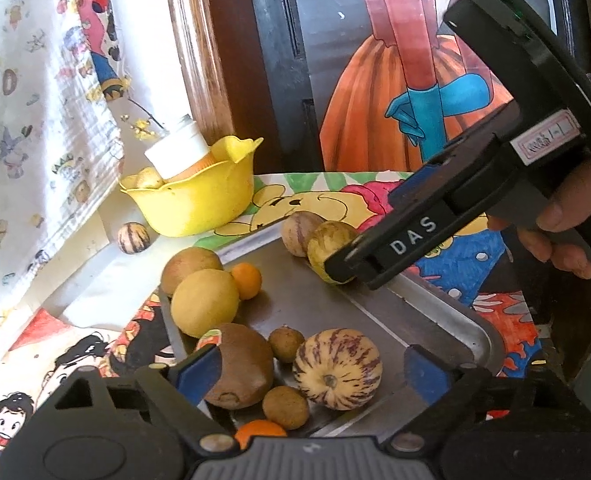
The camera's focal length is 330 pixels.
| d(the kiwi seen at 240,371, the point at 154,320) (millimetres) | 165 |
| camera depth of the steel tray seen at 319,299 (millimetres) | 284 |
| depth difference (the yellow bowl seen at 196,198 farther than the kiwi seen at 240,371) (millimetres) | 208 |
| depth of the striped melon seen at 338,369 (millimetres) | 168 |
| the point at 222,296 camera distance (millimetres) | 256 |
| farther one between the point at 78,173 and the striped fruit seen at 133,238 | striped fruit seen at 133,238 |
